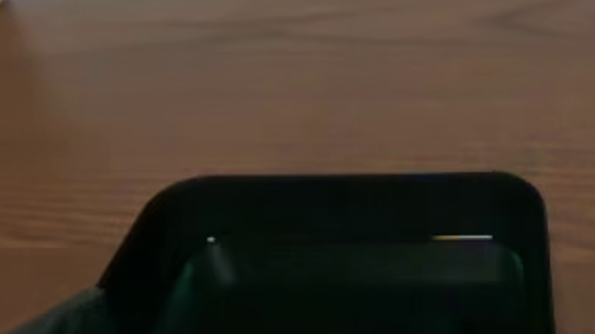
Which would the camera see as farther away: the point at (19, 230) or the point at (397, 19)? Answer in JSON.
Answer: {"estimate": "point at (397, 19)"}
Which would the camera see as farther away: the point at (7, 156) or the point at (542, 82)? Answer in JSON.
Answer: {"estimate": "point at (7, 156)"}
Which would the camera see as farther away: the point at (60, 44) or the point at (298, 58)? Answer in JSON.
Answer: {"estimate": "point at (60, 44)"}
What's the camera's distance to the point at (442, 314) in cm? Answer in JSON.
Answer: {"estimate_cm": 29.5}
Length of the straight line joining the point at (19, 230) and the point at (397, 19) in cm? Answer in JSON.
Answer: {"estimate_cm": 31.0}
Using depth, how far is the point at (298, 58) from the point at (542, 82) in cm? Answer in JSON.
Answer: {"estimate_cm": 18.7}
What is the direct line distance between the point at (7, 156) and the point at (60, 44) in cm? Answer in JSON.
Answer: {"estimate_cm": 17.6}
